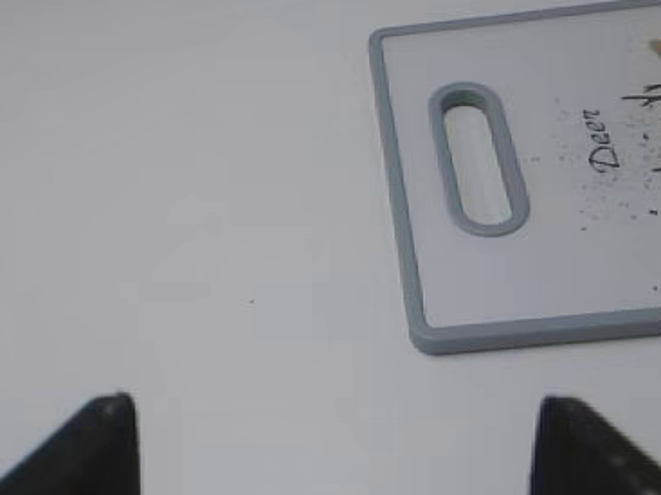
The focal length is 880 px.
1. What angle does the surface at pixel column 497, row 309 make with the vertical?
About 86°.
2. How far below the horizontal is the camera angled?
About 52°.
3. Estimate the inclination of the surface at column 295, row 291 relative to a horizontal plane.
About 0°.
